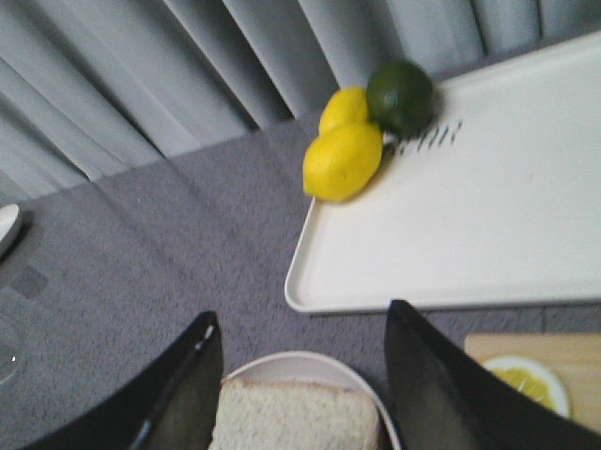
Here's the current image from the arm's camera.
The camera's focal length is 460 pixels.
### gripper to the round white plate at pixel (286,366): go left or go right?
Left.

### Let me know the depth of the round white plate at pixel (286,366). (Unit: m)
0.335 m.

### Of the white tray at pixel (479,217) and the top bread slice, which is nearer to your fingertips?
The top bread slice.

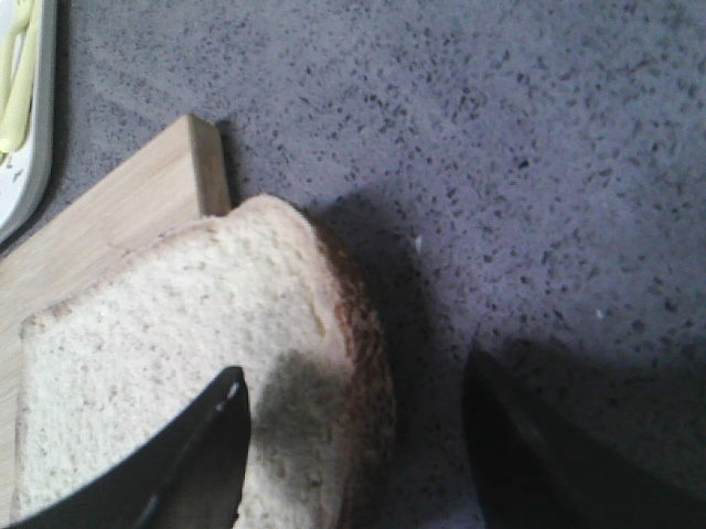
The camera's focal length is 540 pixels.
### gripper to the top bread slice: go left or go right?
Left.

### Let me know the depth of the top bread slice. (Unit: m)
0.141 m.

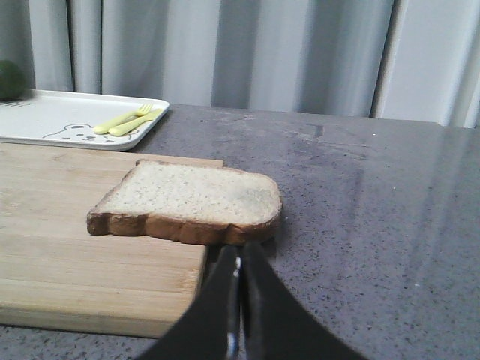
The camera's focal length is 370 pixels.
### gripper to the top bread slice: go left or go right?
Left.

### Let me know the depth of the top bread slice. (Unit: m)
0.286 m.

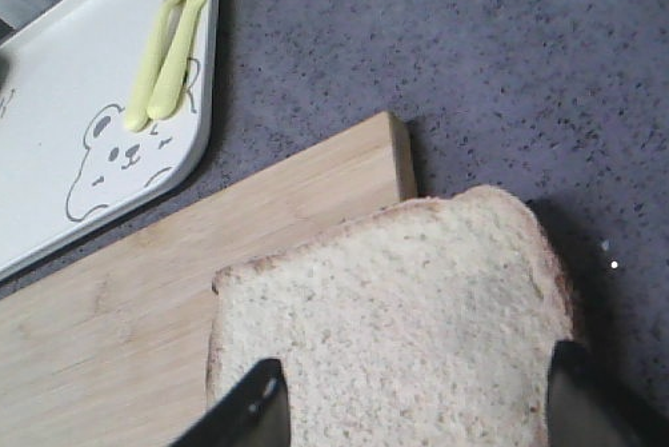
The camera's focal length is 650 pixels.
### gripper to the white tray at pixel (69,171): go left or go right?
Left.

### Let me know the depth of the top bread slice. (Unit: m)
0.209 m.

